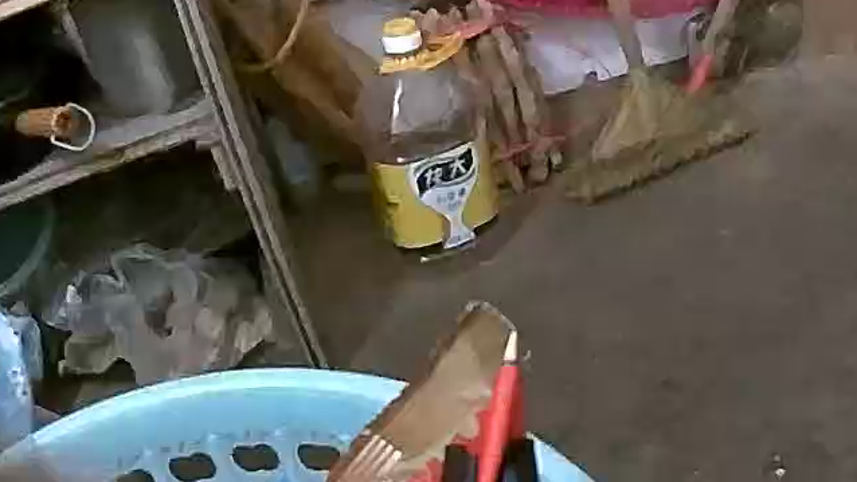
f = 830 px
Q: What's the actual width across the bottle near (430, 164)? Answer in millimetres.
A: 150 millimetres
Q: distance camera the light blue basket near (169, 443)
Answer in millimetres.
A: 259 millimetres
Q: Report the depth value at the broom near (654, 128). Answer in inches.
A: 48.3 inches
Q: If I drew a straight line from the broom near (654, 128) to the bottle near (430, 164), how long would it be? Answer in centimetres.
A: 39.2 centimetres
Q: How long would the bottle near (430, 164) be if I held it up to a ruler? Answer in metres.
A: 0.311 metres
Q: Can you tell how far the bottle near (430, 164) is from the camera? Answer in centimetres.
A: 102.5 centimetres
